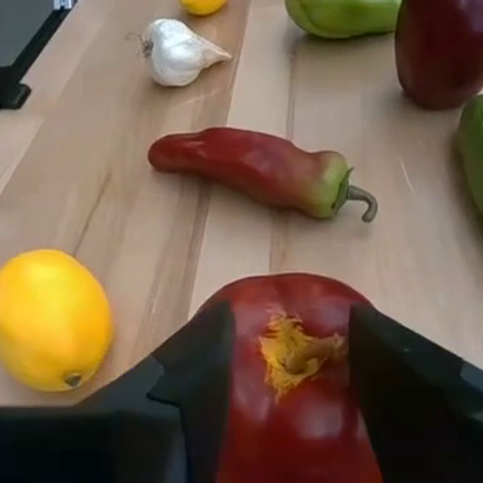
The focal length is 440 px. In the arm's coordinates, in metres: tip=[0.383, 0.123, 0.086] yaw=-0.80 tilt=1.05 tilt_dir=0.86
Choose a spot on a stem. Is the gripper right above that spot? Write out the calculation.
Stem: at (299, 354)
Where the gripper would land: (301, 337)
Error right in the picture ≈ -0.001 m
Error up in the picture ≈ -0.005 m
Picture right, in the arm's axes = (cos(yaw), sin(yaw)) = (cos(-0.80), sin(-0.80)) = (0.697, -0.717)
Picture up, in the arm's axes = (-sin(yaw), cos(yaw)) = (0.717, 0.697)
Move = error right × picture right + error up × picture up = -0.001 × (0.697, -0.717) + (-0.005) × (0.717, 0.697) = (-0.004, -0.003) m
Target = tip + move = (0.383, 0.123) + (-0.004, -0.003) = (0.379, 0.120) m
Length of the move = √((-0.004)² + (-0.003)²) = 0.005 m
Lined up (within 0.02 m)? 0.005 < 0.02, so yes
